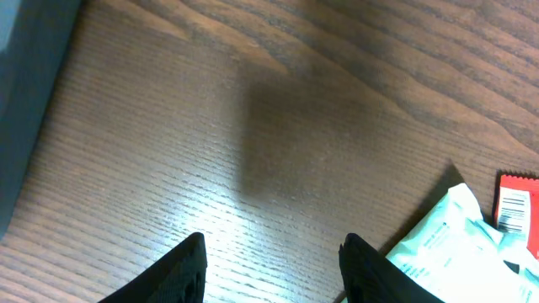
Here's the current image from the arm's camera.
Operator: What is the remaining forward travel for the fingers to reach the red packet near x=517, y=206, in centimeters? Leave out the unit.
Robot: 5.6
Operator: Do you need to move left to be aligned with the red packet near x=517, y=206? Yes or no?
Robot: no
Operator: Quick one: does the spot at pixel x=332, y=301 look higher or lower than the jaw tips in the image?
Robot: lower
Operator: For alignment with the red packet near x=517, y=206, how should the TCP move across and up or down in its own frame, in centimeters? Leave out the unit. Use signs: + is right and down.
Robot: 14.3, 2.5
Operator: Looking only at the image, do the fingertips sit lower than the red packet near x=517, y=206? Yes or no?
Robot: yes
